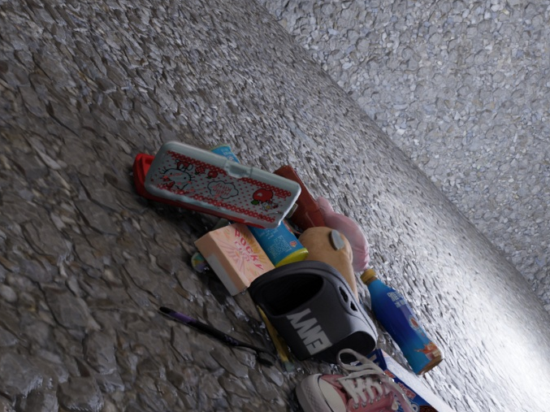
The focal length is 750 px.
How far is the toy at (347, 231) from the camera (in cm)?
141.3
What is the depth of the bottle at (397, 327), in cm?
138.5
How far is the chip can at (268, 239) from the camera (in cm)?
112.0
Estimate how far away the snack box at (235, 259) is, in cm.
99.5
